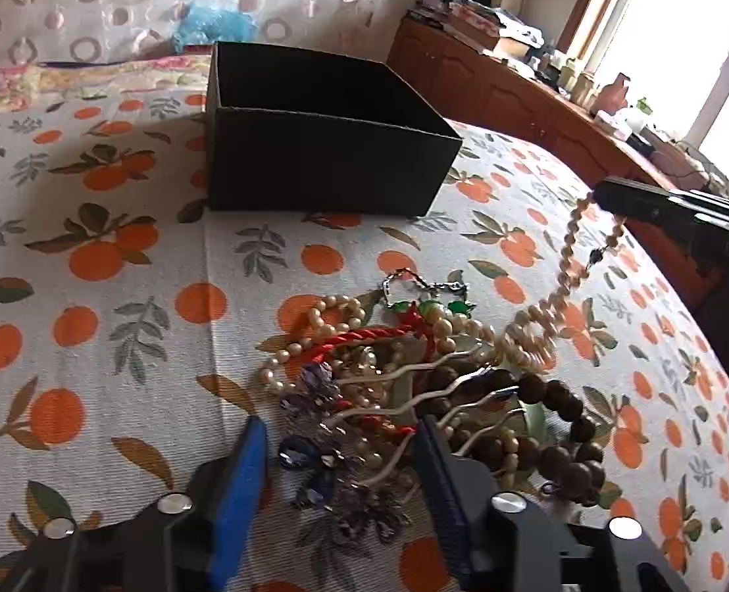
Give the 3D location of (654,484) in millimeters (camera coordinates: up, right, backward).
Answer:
(-98, 161, -161)

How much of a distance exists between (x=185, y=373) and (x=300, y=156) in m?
0.110

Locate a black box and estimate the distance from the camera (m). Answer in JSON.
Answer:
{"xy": [324, 141], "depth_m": 0.178}

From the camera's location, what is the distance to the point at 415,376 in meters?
0.151

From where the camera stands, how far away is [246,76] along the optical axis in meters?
0.242

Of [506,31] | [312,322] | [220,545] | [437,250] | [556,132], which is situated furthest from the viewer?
[506,31]

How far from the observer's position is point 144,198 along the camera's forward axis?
0.181 meters

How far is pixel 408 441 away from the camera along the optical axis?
12.8 centimetres

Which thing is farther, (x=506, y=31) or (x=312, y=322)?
(x=506, y=31)

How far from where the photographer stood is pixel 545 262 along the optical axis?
0.854 ft

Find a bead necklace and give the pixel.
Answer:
(560, 286)

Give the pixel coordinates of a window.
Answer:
(705, 23)

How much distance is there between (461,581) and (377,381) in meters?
0.086

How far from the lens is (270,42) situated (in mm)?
1703

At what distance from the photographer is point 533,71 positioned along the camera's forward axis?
1.464 meters

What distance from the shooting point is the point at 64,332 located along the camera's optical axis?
0.121 meters

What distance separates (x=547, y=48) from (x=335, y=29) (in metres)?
1.054

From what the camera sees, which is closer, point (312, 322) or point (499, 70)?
point (312, 322)

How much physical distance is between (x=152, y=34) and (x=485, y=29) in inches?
59.37

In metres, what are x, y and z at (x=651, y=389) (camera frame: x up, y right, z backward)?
(-0.057, 0.191, -0.213)

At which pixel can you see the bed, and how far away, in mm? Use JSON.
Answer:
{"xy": [14, 273], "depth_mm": 127}
